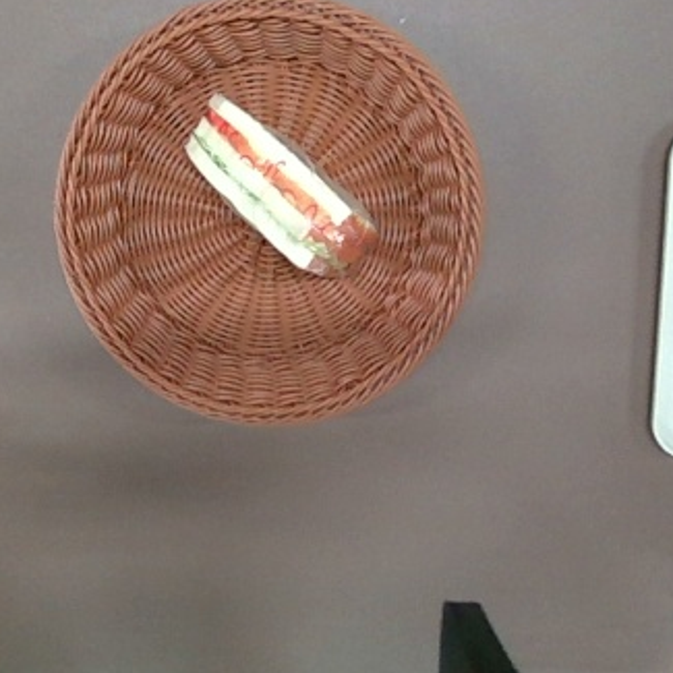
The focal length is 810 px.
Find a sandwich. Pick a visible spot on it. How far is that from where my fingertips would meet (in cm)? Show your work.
Where the fingertips would meet: at (210, 614), depth ≈ 16.3 cm
Sandwich: at (282, 183), depth ≈ 49.4 cm
Forward = object depth - fingertip depth = 49.4 - 16.3 = 33.1 cm
Right of the fingertips ≈ 2.0 cm
Down from the fingertips ≈ -15.9 cm
Total distance = sqrt(forward^2 + right^2 + down^2) = sqrt(33.1^2 + 2.0^2 + (-15.9)^2) = 36.8 cm
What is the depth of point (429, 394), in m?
0.64
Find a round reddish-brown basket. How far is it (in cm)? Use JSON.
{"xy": [201, 334], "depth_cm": 61.4}
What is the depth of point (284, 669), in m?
0.71
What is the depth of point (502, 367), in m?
0.63
